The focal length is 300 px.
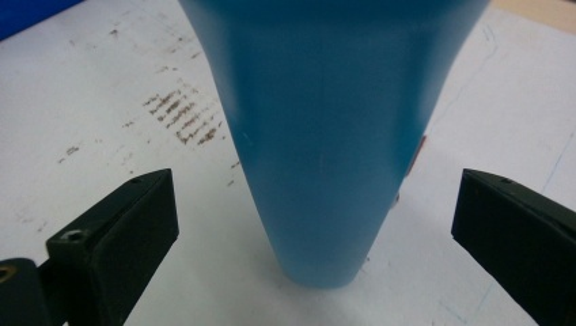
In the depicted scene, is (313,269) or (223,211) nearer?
(313,269)

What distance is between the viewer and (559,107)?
0.20 meters

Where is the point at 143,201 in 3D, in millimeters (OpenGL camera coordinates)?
(-36, -10, -74)

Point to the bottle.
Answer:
(319, 136)

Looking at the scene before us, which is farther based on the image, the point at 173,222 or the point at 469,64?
the point at 469,64

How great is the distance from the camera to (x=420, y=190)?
0.586ft

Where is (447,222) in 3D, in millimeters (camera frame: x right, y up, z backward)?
(91, -34, -168)

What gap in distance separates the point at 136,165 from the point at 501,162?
0.24m

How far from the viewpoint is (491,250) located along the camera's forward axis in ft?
0.26

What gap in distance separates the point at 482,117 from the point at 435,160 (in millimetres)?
52

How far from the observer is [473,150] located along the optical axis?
19.0 cm

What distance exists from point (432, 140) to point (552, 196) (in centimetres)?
7.1

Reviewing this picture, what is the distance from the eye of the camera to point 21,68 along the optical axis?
276 millimetres

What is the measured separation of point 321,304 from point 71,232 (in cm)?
12.5

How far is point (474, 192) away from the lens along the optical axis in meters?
0.08

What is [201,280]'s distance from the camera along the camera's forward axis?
0.533ft

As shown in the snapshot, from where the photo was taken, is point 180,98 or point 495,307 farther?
point 180,98

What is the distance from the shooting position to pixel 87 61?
10.74 inches
